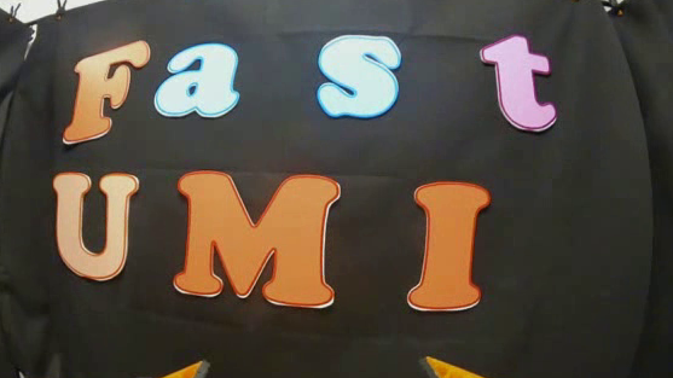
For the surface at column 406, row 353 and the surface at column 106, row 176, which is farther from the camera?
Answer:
The surface at column 106, row 176.
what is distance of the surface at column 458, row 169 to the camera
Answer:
~84.9cm.
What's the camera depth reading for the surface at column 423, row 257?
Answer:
~81.5cm.
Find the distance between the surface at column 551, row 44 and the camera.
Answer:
~90.9cm.
